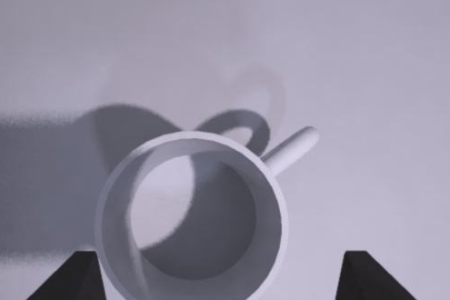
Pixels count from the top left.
Do you need to move left to be aligned with the spot at pixel (71, 173)? Answer: Yes
Quick one: fingertip distance to the mug (centimetres)? A rough figure will do. Answer: 17 centimeters
Depth estimate for the spot at pixel (71, 173), please. I need it in centimetres. A rough figure will do. Answer: 27 centimeters
